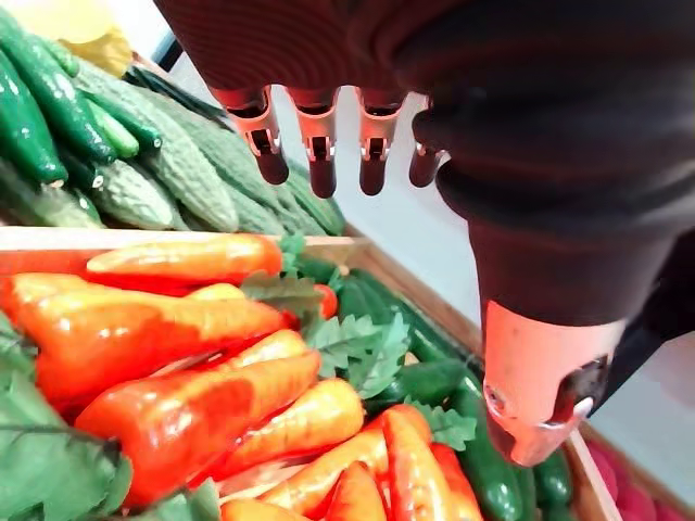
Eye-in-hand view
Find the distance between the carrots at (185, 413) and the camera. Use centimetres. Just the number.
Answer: 12.2
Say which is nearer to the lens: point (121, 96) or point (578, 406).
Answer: point (578, 406)
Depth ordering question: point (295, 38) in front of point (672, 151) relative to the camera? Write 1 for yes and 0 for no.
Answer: 0
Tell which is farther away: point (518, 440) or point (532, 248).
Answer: point (518, 440)
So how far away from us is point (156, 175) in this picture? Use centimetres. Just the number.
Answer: 27.8
